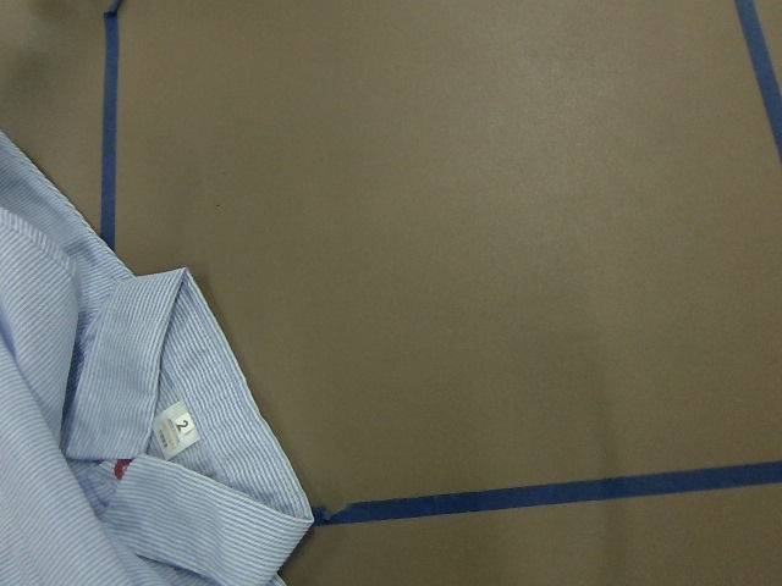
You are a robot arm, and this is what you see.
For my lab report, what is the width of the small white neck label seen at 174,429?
approx. 2.4 centimeters

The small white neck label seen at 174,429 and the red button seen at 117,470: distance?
approx. 3.8 centimeters

